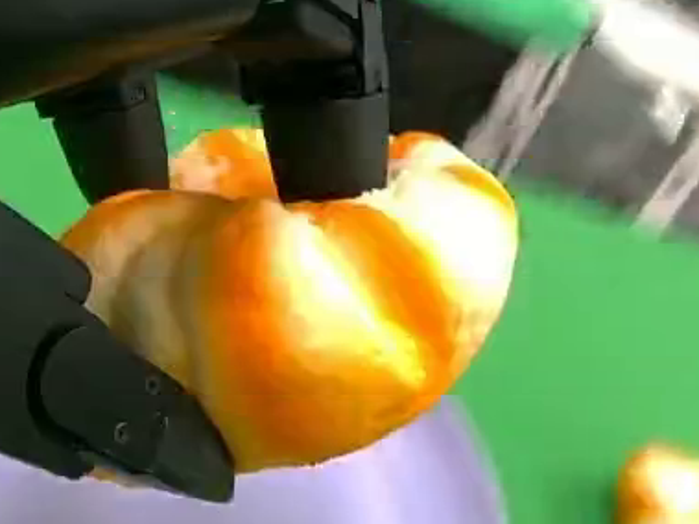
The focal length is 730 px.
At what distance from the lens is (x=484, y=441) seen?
340 mm

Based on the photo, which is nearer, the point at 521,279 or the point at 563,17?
the point at 521,279

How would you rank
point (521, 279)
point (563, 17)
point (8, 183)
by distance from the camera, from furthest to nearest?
point (563, 17)
point (521, 279)
point (8, 183)

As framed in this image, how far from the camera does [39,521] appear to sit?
21.3 centimetres

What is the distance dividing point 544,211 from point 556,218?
0.036 feet

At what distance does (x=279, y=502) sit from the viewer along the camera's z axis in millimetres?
258

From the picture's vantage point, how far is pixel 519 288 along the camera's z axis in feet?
1.55

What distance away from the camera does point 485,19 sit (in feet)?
3.21

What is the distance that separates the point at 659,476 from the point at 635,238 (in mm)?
353

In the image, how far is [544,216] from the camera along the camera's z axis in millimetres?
589

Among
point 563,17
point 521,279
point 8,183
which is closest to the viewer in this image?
point 8,183

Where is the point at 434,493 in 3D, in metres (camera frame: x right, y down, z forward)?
(0.030, 0.085, 0.277)

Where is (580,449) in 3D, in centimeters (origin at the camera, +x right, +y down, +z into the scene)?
(11.0, 9.0, 36.6)

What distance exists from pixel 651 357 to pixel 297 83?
400 millimetres

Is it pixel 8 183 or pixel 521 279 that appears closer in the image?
pixel 8 183

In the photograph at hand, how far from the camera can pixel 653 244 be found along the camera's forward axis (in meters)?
0.64

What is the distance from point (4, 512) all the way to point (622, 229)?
0.55 meters

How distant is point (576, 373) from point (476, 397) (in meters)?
0.09

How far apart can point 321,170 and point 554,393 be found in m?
0.29

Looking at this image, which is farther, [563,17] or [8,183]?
[563,17]

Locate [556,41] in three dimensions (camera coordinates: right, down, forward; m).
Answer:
(0.284, -0.307, 1.020)

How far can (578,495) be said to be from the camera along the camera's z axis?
1.109 feet

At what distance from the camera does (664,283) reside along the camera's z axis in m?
0.58
